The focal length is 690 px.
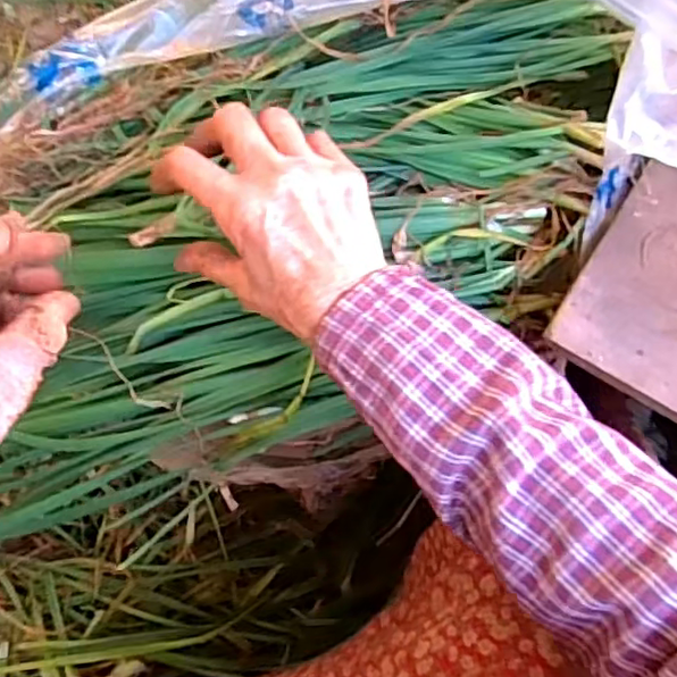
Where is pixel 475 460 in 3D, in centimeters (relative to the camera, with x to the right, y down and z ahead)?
(5.9, 5.2, 29.2)

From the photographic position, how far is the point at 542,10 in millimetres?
576

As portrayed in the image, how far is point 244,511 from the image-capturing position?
70.4cm

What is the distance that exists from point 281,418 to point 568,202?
9.80 inches

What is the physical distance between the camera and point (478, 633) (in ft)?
1.183

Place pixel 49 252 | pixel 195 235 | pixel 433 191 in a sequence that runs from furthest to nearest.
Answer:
pixel 433 191
pixel 195 235
pixel 49 252

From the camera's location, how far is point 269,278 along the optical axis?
0.332 m

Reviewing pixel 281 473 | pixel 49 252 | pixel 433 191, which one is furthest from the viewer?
pixel 281 473

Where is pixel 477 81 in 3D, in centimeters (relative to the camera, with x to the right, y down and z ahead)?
(11.6, -21.3, 56.7)

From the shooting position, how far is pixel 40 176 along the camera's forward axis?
0.502 meters

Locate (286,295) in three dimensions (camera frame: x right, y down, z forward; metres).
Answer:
(-0.024, -0.020, 0.329)

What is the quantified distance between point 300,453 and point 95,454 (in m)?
0.153

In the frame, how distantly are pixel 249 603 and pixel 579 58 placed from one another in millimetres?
563

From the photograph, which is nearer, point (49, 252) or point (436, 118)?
point (49, 252)

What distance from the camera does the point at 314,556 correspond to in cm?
68.5

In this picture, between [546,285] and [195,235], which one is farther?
[546,285]

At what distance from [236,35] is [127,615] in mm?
480

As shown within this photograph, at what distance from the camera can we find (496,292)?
0.474 m

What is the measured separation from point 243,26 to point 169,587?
1.558ft

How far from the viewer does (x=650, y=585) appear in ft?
0.828

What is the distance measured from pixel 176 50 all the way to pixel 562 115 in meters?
0.286

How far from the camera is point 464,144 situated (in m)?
0.489

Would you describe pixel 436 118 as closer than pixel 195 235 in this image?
No
